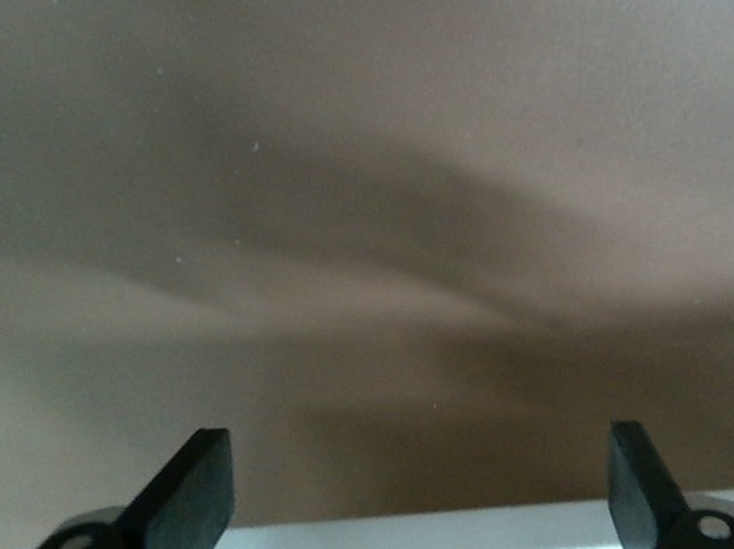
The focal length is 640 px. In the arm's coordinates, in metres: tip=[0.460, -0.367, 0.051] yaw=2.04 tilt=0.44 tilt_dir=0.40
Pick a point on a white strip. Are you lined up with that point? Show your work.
White strip: pixel (428, 536)
Going straight down, the gripper lands at: (436, 301)
Offset right in the image ≈ 0.001 m
Offset up in the image ≈ -0.017 m
Image right, in the arm's axes = (cos(yaw), sin(yaw)) = (cos(2.04), sin(2.04)) = (-0.452, 0.892)
Image up, in the arm's axes = (-sin(yaw), cos(yaw)) = (-0.892, -0.452)
Move = offset right × image right + offset up × image up = 0.001 × (-0.452, 0.892) + (-0.017) × (-0.892, -0.452) = (0.015, 0.009) m
Target = tip + move = (0.460, -0.367) + (0.015, 0.009) = (0.475, -0.358) m
Length of the move = √(0.015² + 0.009²) = 0.017 m
Lined up (within 0.02 m)? 0.017 < 0.02, so yes
